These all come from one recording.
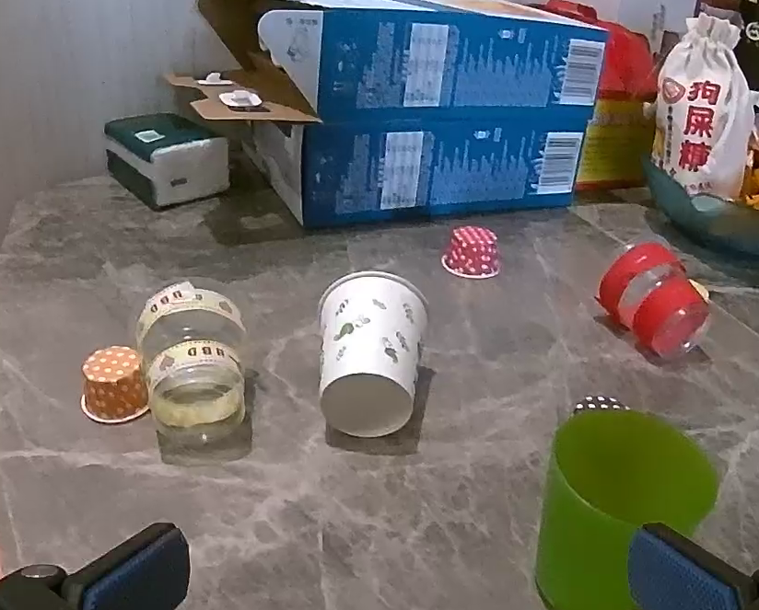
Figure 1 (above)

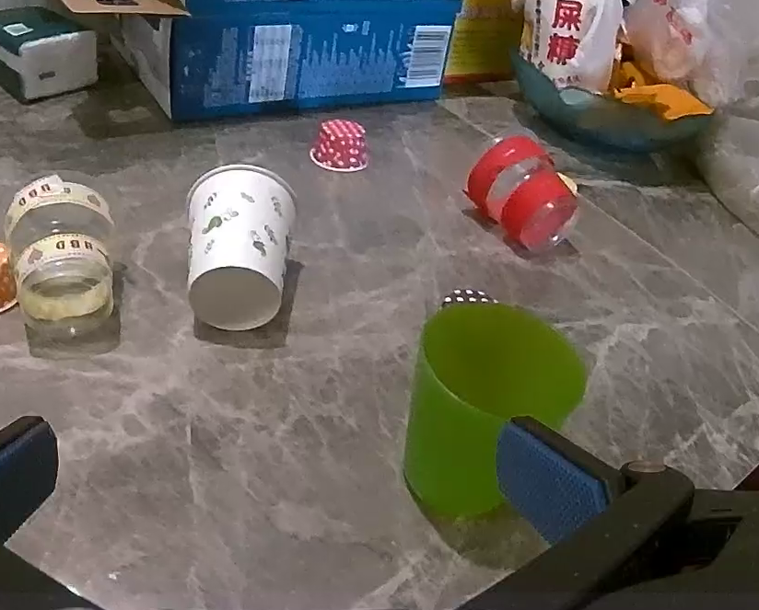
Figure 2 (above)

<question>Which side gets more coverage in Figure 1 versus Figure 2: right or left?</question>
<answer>left</answer>
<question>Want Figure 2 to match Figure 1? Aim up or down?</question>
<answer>up</answer>
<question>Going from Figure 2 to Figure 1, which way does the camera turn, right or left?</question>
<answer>left</answer>
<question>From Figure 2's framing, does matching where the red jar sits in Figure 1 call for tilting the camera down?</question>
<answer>no</answer>
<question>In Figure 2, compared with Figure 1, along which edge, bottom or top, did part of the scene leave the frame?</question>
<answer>top</answer>
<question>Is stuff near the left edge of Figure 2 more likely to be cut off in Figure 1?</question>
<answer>no</answer>
